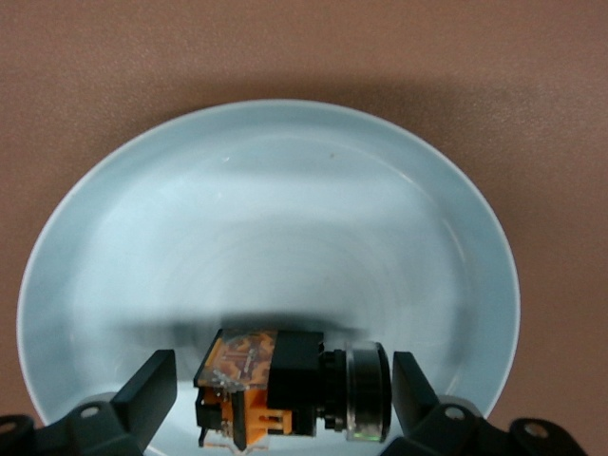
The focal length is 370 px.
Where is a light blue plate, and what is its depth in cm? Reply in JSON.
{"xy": [275, 213], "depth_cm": 13.8}
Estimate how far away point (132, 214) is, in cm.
13.1
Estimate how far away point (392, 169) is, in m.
0.132
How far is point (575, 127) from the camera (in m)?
0.144
